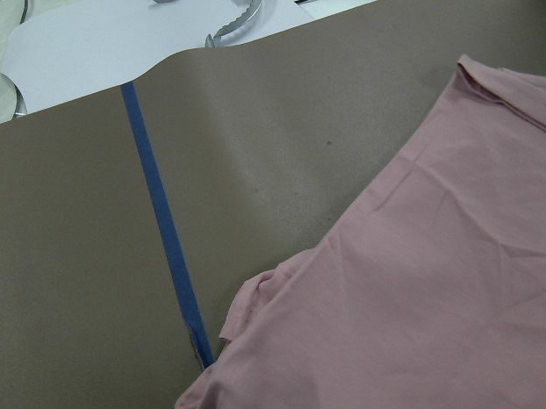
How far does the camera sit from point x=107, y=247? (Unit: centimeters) The image puts point x=107, y=247 at a depth of 25.6 centimetres.
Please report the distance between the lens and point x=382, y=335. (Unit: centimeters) Point x=382, y=335 sits 22.0 centimetres from the camera.
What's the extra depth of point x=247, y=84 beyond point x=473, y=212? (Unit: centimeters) In this image, point x=247, y=84 is behind point x=473, y=212 by roughly 6.3 centimetres.
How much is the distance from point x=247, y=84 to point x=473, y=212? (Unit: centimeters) Point x=473, y=212 lies at a distance from point x=247, y=84 of about 18.2 centimetres.
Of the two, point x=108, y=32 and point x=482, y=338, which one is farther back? For point x=108, y=32 versus point x=482, y=338, the deeper object is point x=108, y=32.
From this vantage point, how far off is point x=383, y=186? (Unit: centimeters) Point x=383, y=186 lies at roughly 26.1 centimetres from the camera.
